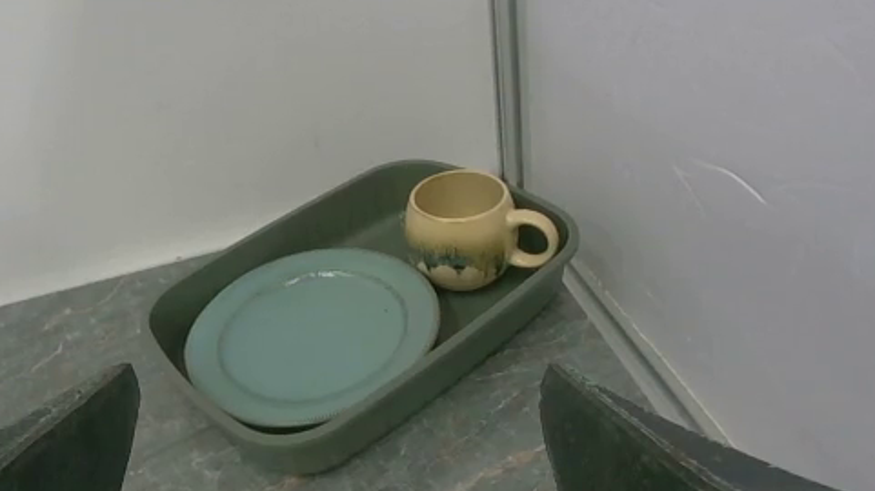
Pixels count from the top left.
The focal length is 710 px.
How far forward must the end effector still travel before its fingertips come level with the dark green rectangular tray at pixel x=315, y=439?
(a) 146 millimetres
(b) 280 millimetres
=> (a) 146 millimetres
How far must I translate sideways so my jaws align with the dark green rectangular tray?
=> Left by 18 millimetres
